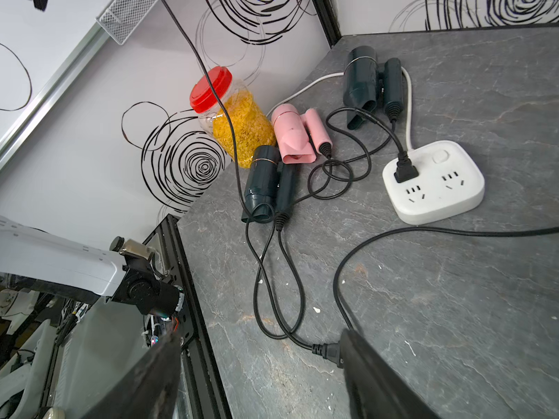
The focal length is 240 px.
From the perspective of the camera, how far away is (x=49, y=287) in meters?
0.321

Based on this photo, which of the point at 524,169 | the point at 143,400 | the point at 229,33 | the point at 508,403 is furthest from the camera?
the point at 229,33

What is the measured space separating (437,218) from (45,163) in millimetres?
802

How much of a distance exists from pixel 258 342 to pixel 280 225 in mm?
185

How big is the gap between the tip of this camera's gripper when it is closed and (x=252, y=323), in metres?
0.324

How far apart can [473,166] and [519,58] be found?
0.684 feet

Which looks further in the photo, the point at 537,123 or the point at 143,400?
the point at 537,123

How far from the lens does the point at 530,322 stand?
0.241 m

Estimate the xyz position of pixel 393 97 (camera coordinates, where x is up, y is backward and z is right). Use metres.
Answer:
(0.182, -0.425, 0.196)

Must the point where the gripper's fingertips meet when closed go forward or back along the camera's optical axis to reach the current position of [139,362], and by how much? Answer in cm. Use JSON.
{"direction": "back", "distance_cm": 2.4}

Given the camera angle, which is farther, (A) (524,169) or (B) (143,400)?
(A) (524,169)

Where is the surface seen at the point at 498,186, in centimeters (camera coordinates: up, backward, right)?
(2.6, -30.9, 26.5)

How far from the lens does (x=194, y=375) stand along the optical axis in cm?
39.8

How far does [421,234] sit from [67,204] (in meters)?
0.801

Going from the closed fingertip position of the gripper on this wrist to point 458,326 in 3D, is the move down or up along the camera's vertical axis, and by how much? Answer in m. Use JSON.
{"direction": "down", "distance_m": 0.065}

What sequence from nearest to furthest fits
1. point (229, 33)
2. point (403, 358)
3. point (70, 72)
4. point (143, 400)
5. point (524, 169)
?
point (143, 400), point (403, 358), point (524, 169), point (70, 72), point (229, 33)

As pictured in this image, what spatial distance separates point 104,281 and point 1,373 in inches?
40.50

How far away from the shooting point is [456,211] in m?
0.311

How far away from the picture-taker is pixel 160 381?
0.238ft

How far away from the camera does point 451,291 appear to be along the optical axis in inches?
11.05

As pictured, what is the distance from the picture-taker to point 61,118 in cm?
49.7

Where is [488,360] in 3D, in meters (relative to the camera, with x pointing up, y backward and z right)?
(-0.135, -0.242, 0.199)

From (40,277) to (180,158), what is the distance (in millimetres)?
439

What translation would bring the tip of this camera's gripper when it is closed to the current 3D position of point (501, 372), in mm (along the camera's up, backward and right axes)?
(-90, -139, 211)

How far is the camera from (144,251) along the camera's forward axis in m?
0.625

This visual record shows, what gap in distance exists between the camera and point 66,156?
0.535 m
